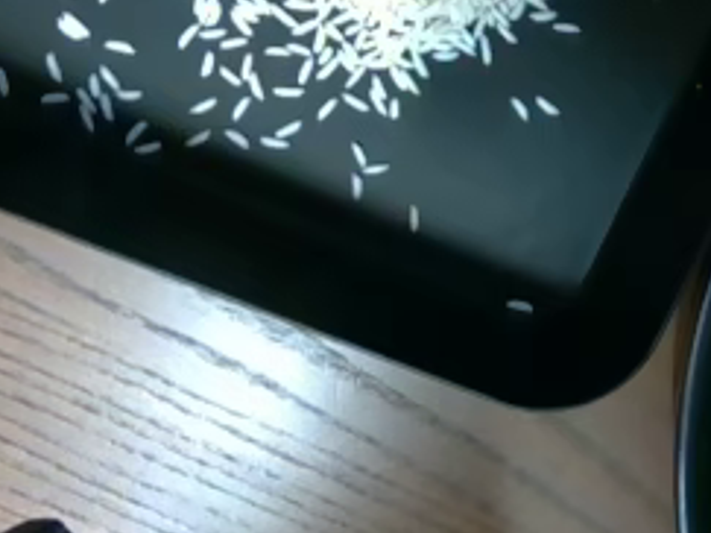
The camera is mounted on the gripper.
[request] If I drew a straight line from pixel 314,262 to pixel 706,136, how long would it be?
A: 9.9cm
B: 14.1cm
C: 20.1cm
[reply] A
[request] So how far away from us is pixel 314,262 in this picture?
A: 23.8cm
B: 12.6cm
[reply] A
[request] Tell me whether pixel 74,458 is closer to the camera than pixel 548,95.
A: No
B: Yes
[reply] A
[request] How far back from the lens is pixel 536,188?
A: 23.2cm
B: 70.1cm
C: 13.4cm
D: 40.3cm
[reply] A
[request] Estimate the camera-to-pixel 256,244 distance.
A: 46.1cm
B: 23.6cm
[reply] B
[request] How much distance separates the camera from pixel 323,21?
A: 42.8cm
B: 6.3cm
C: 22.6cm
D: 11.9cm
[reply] C
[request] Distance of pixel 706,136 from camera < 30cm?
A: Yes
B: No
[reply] A
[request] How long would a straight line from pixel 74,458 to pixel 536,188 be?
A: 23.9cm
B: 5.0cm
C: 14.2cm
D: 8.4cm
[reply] C
